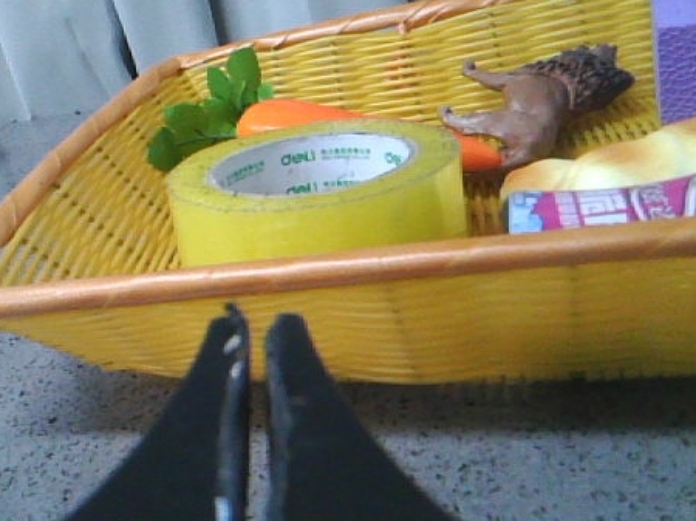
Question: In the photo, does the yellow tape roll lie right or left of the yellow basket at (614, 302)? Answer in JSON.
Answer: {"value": "left"}

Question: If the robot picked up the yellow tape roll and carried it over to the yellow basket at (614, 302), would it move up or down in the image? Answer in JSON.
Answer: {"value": "down"}

